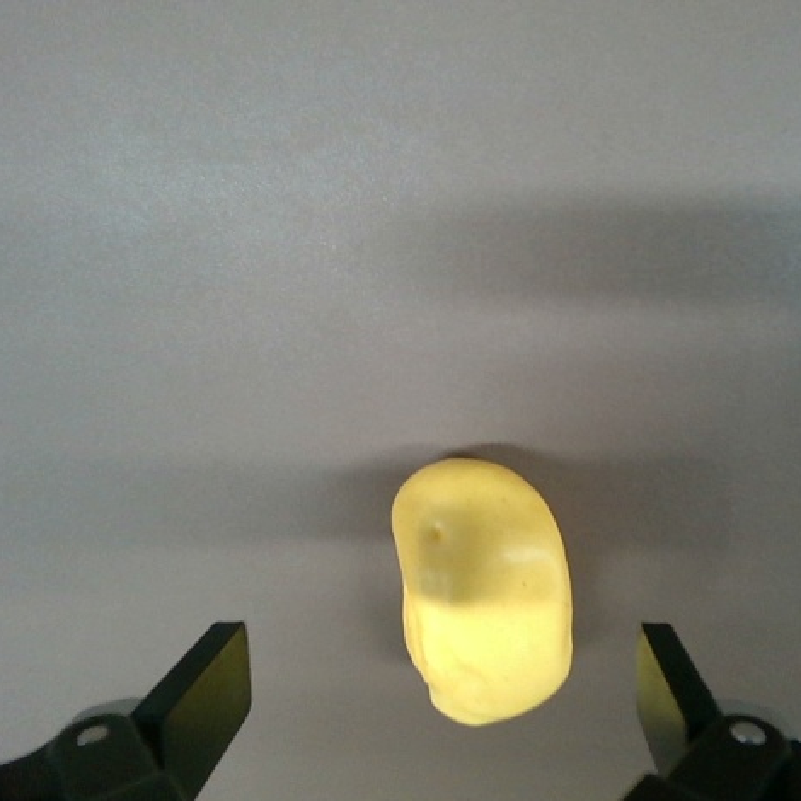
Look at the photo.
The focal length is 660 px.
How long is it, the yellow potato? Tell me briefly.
Estimated 8.1 centimetres.

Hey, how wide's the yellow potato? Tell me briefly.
The yellow potato: about 5.0 centimetres.

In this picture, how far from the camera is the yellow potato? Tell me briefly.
18.8 centimetres or so.

